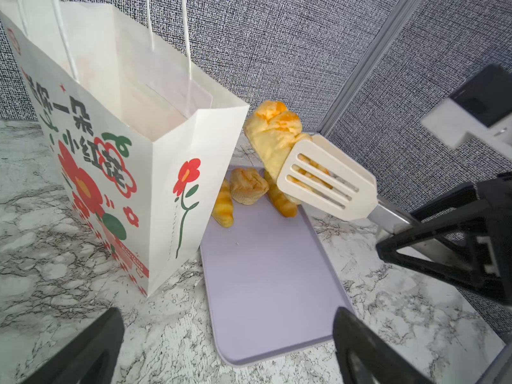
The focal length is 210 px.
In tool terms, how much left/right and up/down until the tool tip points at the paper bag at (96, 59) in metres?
left by 0.159; up by 0.112
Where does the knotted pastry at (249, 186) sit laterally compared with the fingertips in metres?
right by 0.057
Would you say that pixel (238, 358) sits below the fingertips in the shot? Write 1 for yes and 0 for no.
1
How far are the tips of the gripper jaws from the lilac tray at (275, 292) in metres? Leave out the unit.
0.318
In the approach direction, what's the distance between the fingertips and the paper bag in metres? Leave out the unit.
0.252
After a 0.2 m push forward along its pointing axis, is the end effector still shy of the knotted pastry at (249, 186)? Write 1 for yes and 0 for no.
1
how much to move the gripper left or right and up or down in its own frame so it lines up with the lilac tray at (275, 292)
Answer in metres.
right by 0.090; down by 0.223
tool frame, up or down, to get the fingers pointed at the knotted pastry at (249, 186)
down
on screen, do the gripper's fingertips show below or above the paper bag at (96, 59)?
below
